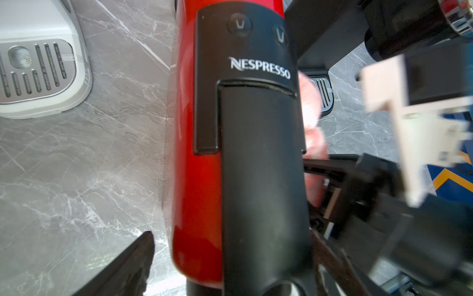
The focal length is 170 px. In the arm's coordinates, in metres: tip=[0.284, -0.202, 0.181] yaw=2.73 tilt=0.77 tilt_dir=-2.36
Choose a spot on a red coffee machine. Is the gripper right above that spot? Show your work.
Red coffee machine: pixel (242, 249)
Where the gripper would land: (231, 239)
Offset right in the picture ~ -0.006 m (as if seen from straight overhead; perspective puts the point's pixel right of the landing spot)
Offset up in the picture ~ 0.003 m
Picture right, in the arm's axes = (cos(yaw), sin(yaw)) = (cos(2.73), sin(2.73)) = (-0.916, 0.400)
Picture up, in the arm's axes = (-sin(yaw), cos(yaw)) = (-0.400, -0.916)
Move = offset right * picture right + offset up * picture up = -0.006 * (-0.916, 0.400) + 0.003 * (-0.400, -0.916) = (0.004, -0.005) m
Goal = tip + move = (0.284, -0.202) + (0.004, -0.005) = (0.288, -0.207) m
Length of the move = sqrt(0.004**2 + (-0.005)**2) = 0.006 m
Lined up (within 0.02 m)? 0.006 < 0.02, so yes
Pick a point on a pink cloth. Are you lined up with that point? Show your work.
Pink cloth: pixel (311, 99)
Where the gripper would land: (231, 239)
Offset right in the picture ~ 0.084 m
Offset up in the picture ~ 0.102 m
Picture right, in the arm's axes = (cos(yaw), sin(yaw)) = (cos(2.73), sin(2.73)) = (-0.916, 0.400)
Picture up, in the arm's axes = (-sin(yaw), cos(yaw)) = (-0.400, -0.916)
Move = offset right * picture right + offset up * picture up = 0.084 * (-0.916, 0.400) + 0.102 * (-0.400, -0.916) = (-0.118, -0.060) m
Goal = tip + move = (0.284, -0.202) + (-0.118, -0.060) = (0.166, -0.262) m
Length of the move = sqrt((-0.118)**2 + (-0.060)**2) = 0.132 m
Lined up (within 0.02 m)? 0.132 >= 0.02, so no
